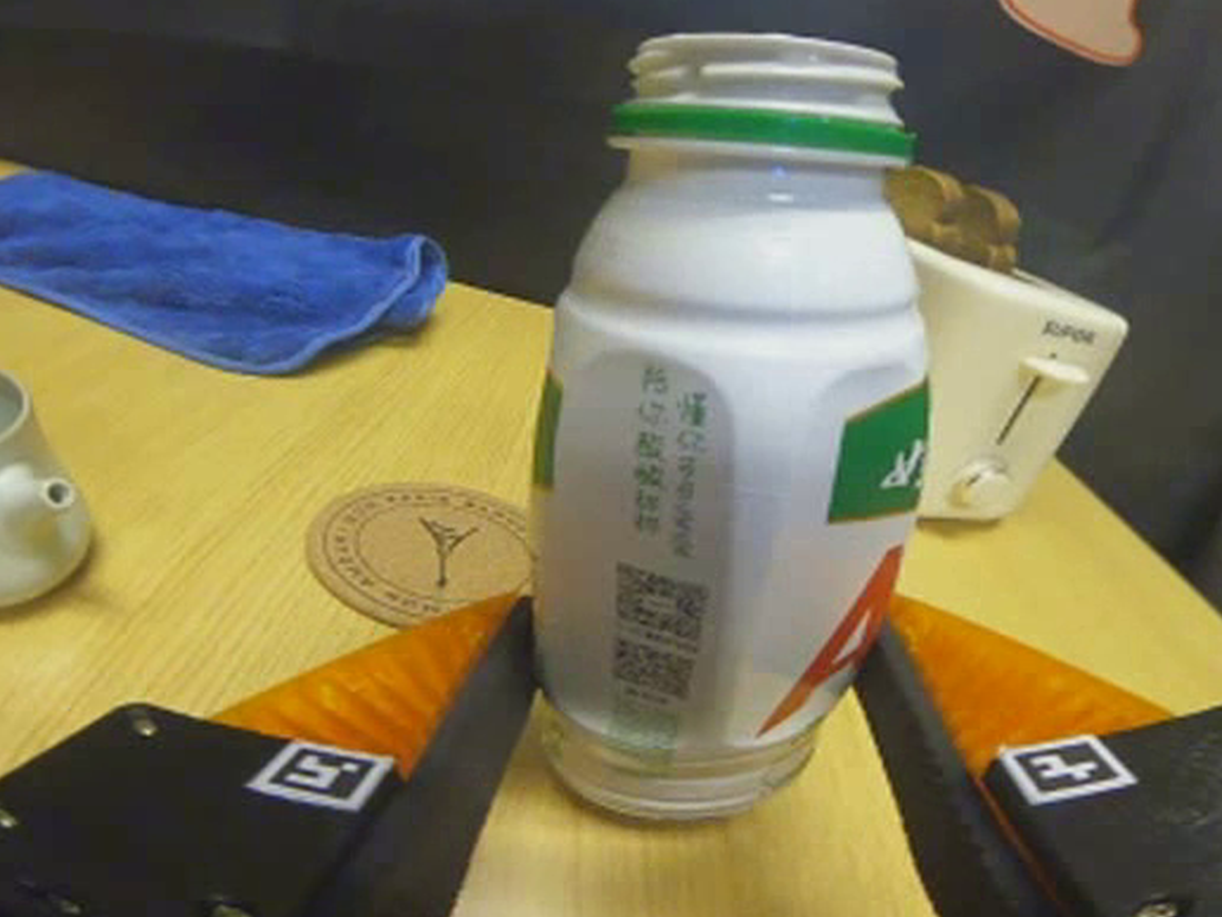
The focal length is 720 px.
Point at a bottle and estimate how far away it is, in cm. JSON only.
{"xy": [728, 422], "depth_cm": 8.9}
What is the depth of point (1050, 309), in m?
0.309
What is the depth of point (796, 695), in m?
0.110
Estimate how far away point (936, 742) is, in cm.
8.4
